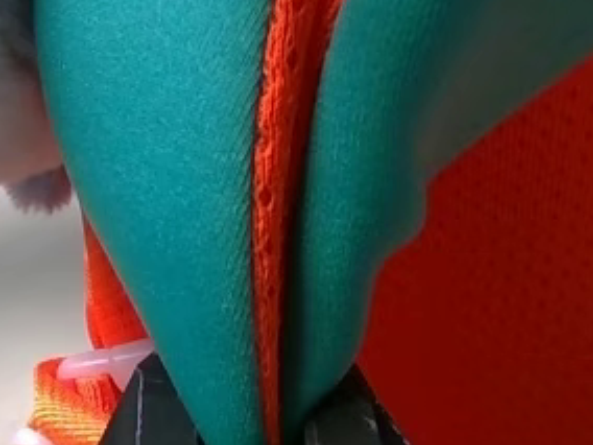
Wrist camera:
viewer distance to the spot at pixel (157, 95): 0.09 metres.
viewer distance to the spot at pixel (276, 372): 0.09 metres.
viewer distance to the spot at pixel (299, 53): 0.08 metres.
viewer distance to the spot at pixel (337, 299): 0.09 metres.
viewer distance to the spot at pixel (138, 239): 0.09 metres.
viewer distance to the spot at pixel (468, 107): 0.09 metres.
